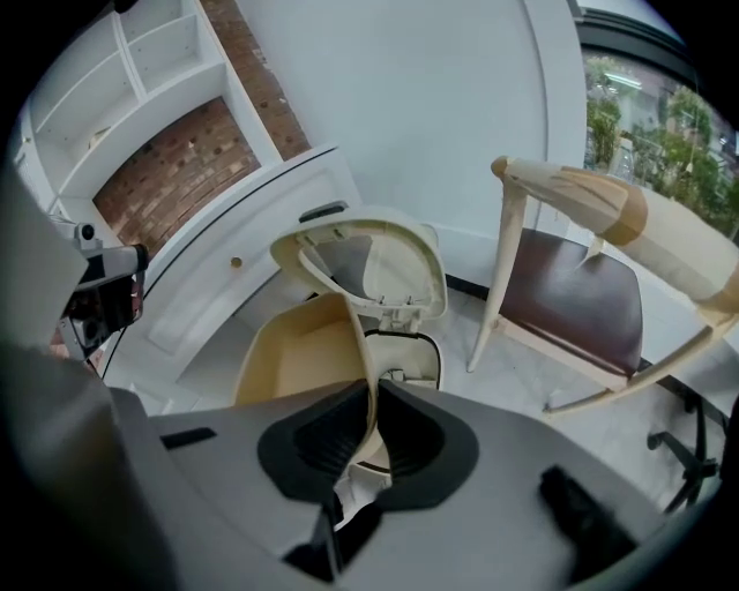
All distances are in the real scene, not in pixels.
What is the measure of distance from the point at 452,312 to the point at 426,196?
1.660ft

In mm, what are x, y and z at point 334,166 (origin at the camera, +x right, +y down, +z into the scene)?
(-76, -275, 315)

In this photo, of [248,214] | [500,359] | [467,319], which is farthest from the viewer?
[467,319]

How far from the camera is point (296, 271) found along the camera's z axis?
0.267m

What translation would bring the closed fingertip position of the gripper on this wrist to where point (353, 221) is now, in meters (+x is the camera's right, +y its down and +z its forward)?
(-0.006, -0.114, 0.026)

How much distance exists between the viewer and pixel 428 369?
469 mm

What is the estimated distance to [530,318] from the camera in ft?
0.827

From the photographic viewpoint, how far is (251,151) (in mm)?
610

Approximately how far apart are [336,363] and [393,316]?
24.4 cm

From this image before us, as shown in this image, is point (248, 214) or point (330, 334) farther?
point (248, 214)

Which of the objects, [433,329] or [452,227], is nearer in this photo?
[452,227]

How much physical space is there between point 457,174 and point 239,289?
678 mm

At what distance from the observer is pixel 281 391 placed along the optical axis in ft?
0.512

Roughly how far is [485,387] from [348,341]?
600mm

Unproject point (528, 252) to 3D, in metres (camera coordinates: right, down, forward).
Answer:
(0.407, -0.115, 0.352)

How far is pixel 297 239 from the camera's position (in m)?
0.178

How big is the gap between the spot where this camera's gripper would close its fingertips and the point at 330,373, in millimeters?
63

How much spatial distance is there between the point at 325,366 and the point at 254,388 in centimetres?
7.6

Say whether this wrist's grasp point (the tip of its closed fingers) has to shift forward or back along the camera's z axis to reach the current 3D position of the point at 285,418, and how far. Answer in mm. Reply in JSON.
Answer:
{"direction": "back", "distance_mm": 49}

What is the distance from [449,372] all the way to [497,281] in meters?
0.473

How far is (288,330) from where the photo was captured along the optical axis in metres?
0.196

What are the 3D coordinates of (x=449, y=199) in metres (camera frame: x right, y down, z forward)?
(0.286, -0.351, 0.548)

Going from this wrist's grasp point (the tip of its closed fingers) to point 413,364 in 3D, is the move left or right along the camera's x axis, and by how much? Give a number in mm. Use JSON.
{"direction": "right", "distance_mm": 139}

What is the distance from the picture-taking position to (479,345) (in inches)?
16.18

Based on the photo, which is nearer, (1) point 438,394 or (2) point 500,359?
(1) point 438,394

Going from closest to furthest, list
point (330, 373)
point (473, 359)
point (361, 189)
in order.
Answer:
point (330, 373) < point (473, 359) < point (361, 189)

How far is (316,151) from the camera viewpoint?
0.277m
